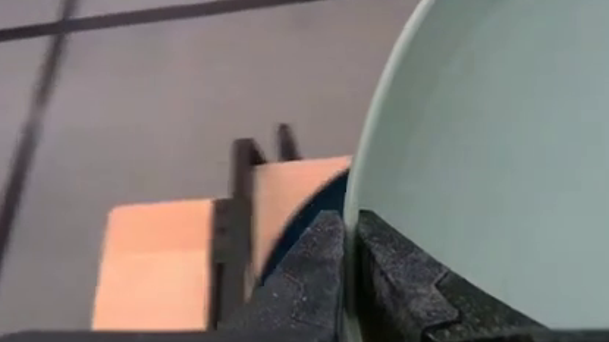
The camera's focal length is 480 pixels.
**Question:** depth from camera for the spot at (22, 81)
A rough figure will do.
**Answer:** 144 centimetres from the camera.

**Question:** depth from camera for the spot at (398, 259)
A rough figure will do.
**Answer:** 8 centimetres from the camera.

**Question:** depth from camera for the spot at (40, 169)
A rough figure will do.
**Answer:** 129 centimetres from the camera.

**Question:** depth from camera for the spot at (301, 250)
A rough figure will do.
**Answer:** 8 centimetres from the camera.

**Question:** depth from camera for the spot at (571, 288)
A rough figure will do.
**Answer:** 14 centimetres from the camera.

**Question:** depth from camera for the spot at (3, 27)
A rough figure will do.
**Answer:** 158 centimetres from the camera.

